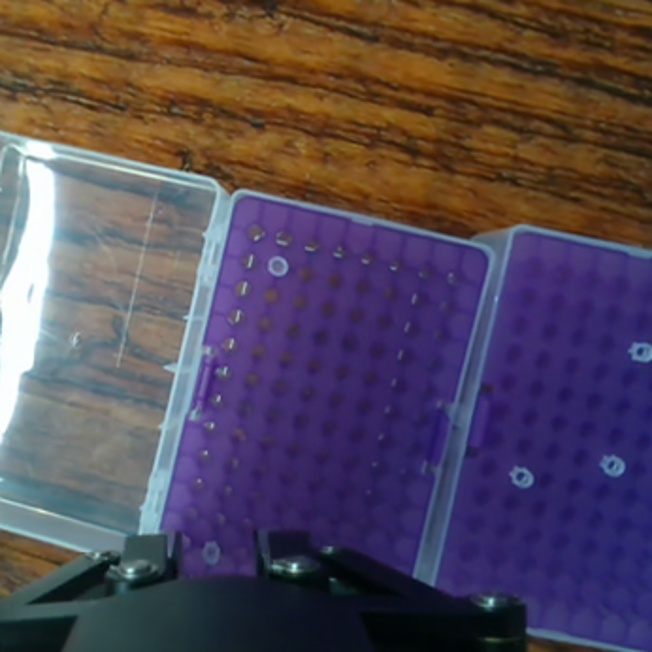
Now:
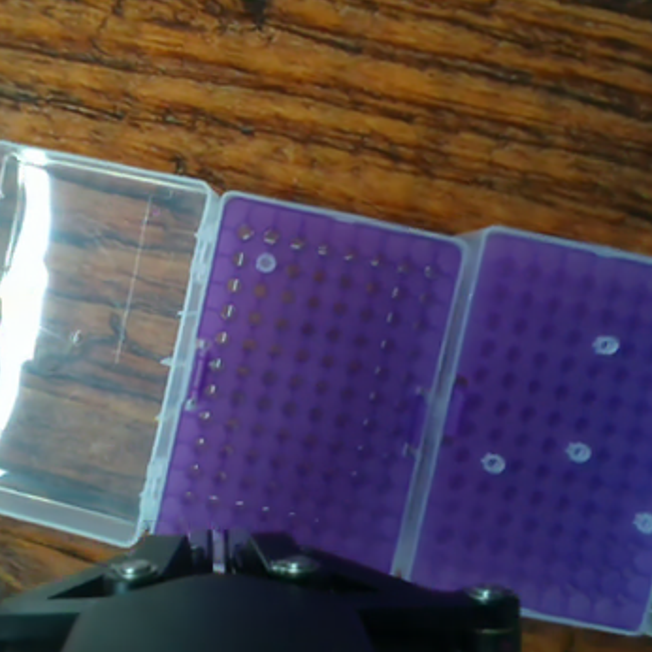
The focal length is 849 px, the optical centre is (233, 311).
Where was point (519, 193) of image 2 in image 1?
[545, 189]
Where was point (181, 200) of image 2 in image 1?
[187, 196]
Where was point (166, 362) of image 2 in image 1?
[170, 368]
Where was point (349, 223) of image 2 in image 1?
[367, 225]
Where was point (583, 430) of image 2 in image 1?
[617, 442]
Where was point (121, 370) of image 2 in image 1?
[124, 374]
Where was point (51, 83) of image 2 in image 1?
[50, 73]
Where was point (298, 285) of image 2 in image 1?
[312, 286]
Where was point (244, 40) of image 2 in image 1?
[253, 27]
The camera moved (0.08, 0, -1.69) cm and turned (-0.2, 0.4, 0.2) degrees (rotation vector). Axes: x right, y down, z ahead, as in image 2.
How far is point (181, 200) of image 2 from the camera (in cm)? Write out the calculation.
Match in image 1: (187, 196)
Lens distortion: small
With the camera's turn undone = (187, 196) rotated by (0.2, -0.4, -0.2) degrees = (181, 193)
Shift in y = 193 - 200 = -7 px, too small to triangulate
Depth by eye ≈ 31.5 cm
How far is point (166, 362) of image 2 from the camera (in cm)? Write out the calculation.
Match in image 1: (170, 368)
Lens distortion: small
With the camera's turn undone = (170, 368) rotated by (0.2, -0.4, -0.2) degrees = (164, 365)
Shift in y = 365 - 362 = 3 px, too small to triangulate
Depth by eye ≈ 31.9 cm
